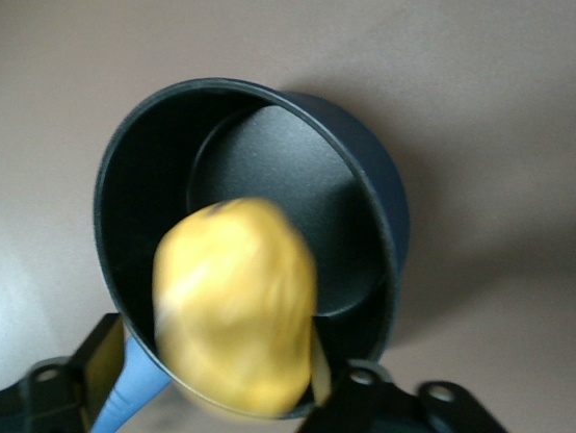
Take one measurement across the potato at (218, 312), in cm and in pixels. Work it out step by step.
Actual size: about 6.5 cm
Opposite edges: (154, 321), (316, 300)
Size in the image = sqrt((316 - 154)^2 + (321 - 300)^2) = 163 px
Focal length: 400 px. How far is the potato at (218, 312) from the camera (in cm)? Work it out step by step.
Depth = focal length * actual size / size in the image = 400 * 6.5 / 163 = 16.0 cm
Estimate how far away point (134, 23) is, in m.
0.305
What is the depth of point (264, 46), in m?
0.258
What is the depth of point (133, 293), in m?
0.235
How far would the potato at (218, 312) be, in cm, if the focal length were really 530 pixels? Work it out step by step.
Depth = focal length * actual size / size in the image = 530 * 6.5 / 163 = 21.1 cm
